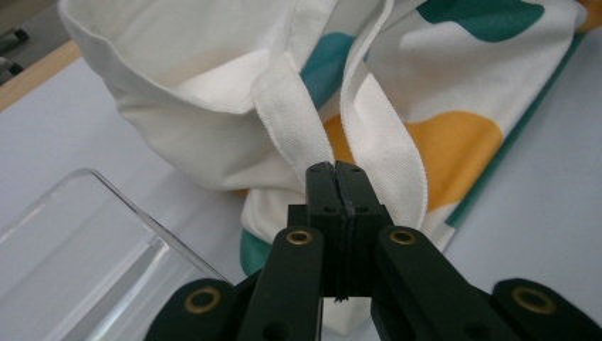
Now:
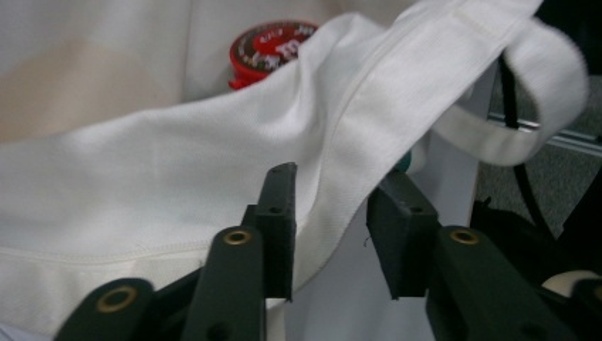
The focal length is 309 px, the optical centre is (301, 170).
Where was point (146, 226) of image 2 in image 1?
hidden
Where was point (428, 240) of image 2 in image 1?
on the gripper
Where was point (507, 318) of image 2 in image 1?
on the gripper
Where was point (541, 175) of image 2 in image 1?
out of view
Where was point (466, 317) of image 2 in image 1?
on the gripper
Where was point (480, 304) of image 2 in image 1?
on the gripper
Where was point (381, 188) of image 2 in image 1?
on the gripper
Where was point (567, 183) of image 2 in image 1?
out of view
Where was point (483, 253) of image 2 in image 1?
on the gripper
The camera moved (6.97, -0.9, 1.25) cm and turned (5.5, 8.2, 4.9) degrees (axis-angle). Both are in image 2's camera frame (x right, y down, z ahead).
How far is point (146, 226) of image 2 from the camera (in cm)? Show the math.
Match in image 1: hidden, so can't triangulate
Depth ≈ 17.2 cm
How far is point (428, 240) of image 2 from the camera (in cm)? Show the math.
Match in image 1: it moves with the camera, so can't triangulate
Depth ≈ 7.2 cm
